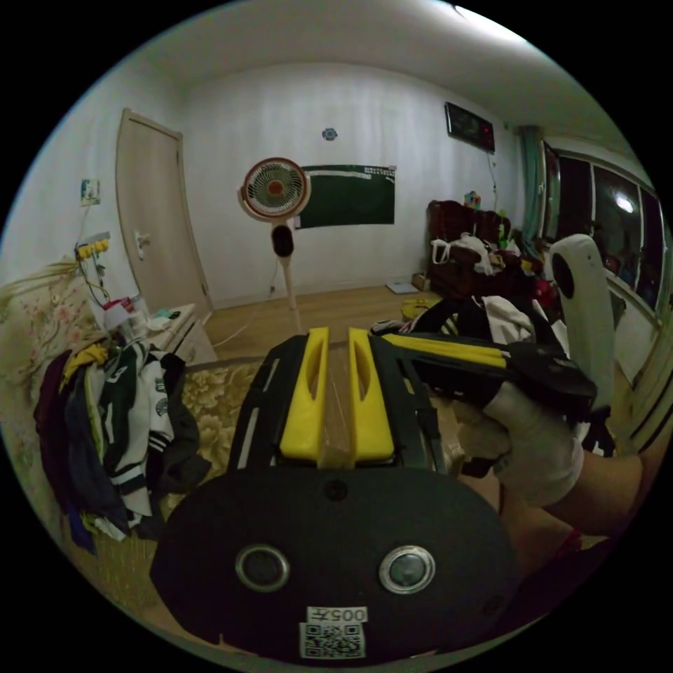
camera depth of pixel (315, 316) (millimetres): 2743
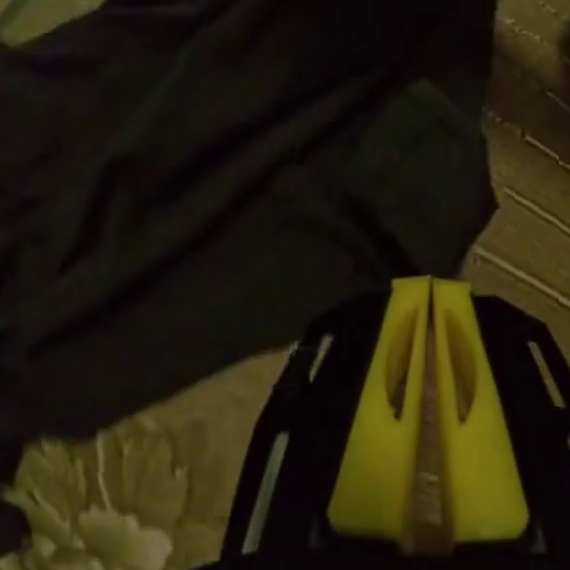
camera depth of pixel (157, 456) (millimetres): 365
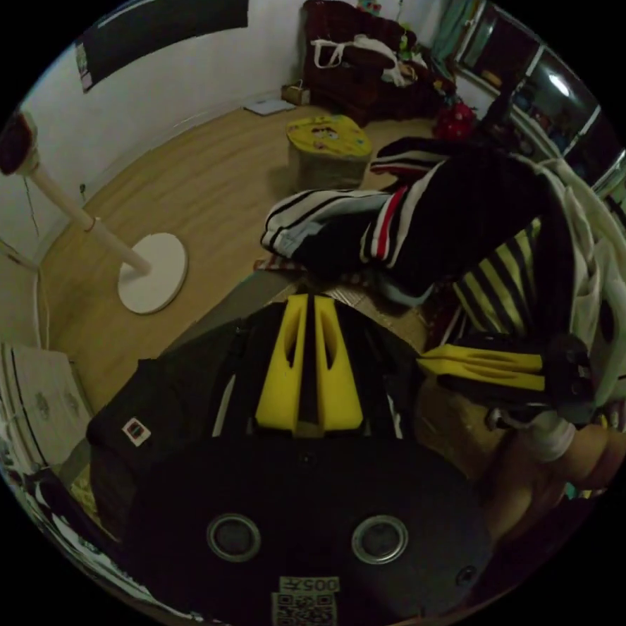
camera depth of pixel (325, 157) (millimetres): 766
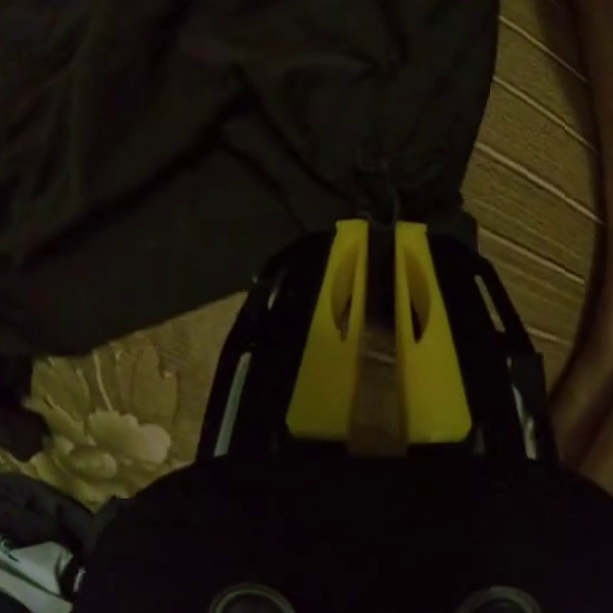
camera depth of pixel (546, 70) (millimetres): 219
